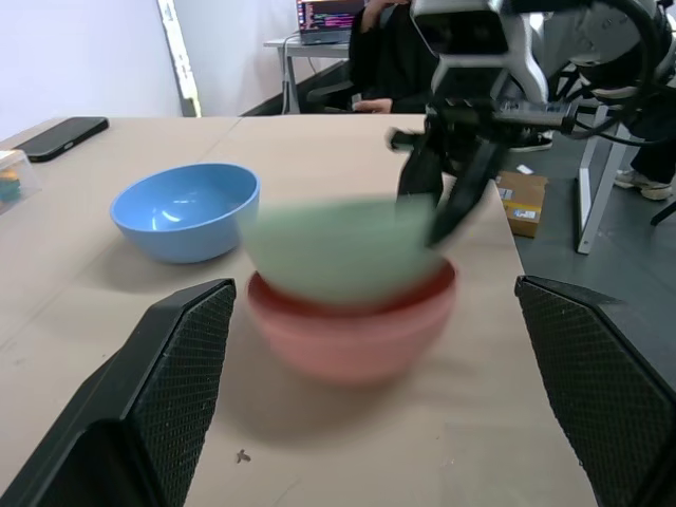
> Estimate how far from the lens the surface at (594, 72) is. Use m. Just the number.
0.316
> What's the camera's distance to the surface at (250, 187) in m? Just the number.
0.415
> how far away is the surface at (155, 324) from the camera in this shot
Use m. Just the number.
0.073
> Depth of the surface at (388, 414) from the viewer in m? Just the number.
0.259
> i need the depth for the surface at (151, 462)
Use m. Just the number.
0.060
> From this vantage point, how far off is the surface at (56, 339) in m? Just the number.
0.337
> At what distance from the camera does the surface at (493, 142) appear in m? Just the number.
0.233
